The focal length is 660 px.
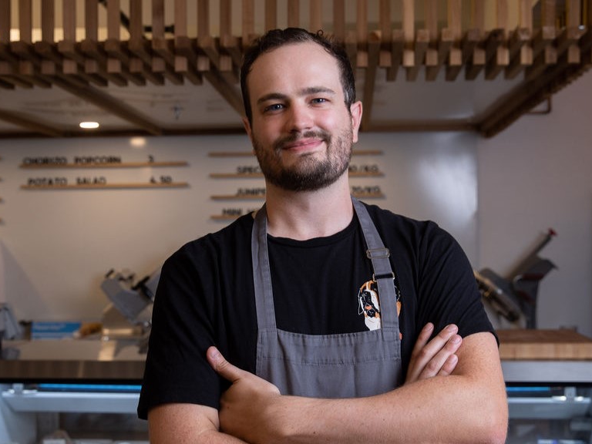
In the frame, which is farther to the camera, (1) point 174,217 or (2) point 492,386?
(1) point 174,217

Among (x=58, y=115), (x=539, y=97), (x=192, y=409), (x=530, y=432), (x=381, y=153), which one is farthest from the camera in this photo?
(x=381, y=153)

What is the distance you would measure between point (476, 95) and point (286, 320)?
9.14 feet

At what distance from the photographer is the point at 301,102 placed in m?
1.24

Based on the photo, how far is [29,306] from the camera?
519 cm

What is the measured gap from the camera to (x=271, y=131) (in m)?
1.25

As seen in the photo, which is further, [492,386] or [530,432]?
[530,432]

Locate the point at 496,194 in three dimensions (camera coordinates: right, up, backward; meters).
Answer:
(1.53, 0.21, -5.04)

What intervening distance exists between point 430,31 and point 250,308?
5.56ft

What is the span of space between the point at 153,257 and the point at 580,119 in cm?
340

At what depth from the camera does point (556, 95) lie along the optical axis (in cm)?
495

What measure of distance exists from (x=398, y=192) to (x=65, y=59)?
285cm

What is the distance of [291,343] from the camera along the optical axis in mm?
1242

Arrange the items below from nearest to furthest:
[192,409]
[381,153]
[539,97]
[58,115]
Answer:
[192,409] → [539,97] → [58,115] → [381,153]

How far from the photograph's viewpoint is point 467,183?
498 cm

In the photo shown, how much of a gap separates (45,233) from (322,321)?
4422 mm

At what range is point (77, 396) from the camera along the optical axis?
2.37 metres

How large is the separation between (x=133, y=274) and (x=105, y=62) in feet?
7.53

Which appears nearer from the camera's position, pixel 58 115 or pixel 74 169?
pixel 58 115

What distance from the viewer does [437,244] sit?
1336 mm

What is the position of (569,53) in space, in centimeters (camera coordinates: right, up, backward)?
(109, 67, -264)

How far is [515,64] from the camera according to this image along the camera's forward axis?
275 cm

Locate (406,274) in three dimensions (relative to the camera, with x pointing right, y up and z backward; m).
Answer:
(0.22, -0.10, -1.31)
